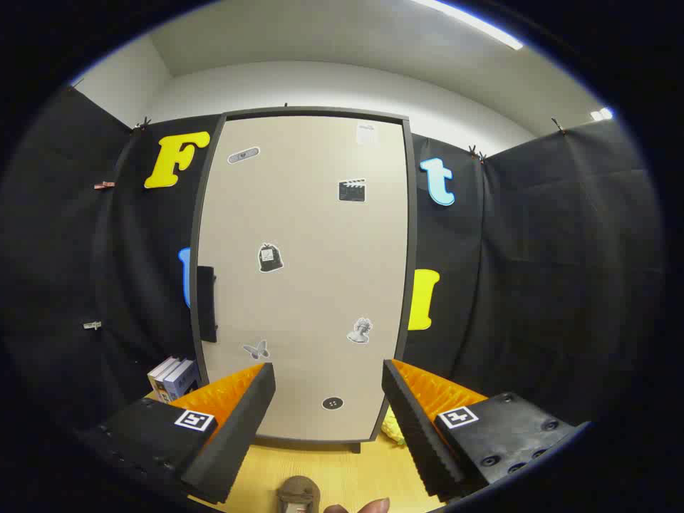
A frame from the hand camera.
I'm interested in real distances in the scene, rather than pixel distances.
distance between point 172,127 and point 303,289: 1174 mm
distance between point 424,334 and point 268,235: 985 mm
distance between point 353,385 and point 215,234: 387 mm
